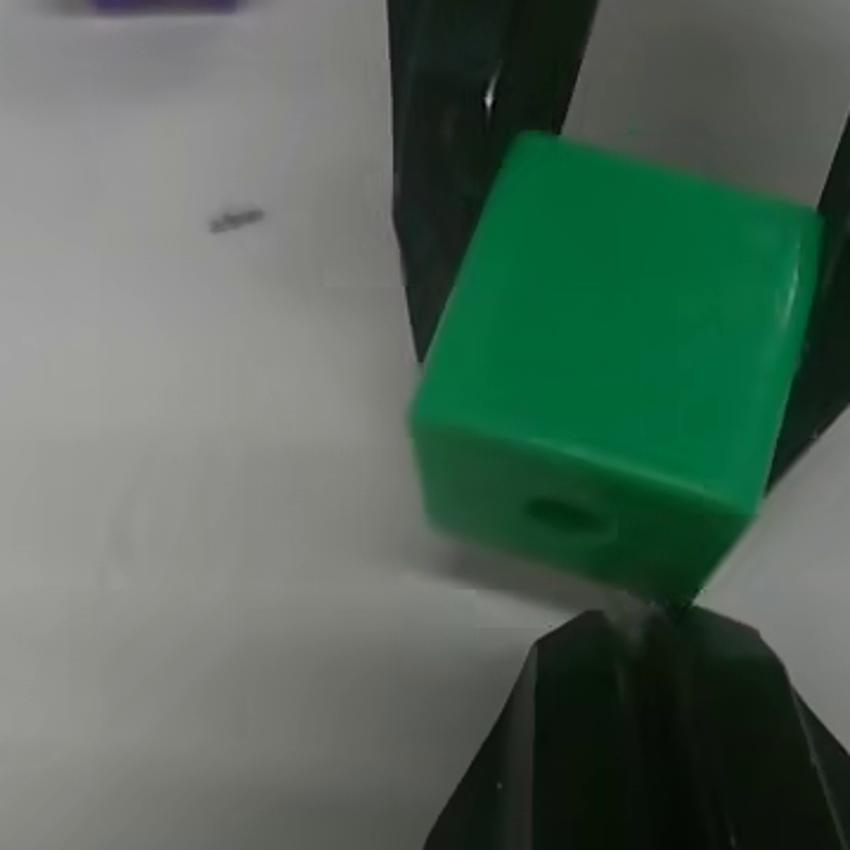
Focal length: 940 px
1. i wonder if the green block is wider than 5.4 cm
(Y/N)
N
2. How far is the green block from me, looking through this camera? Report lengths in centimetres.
I'd estimate 7.5 cm.
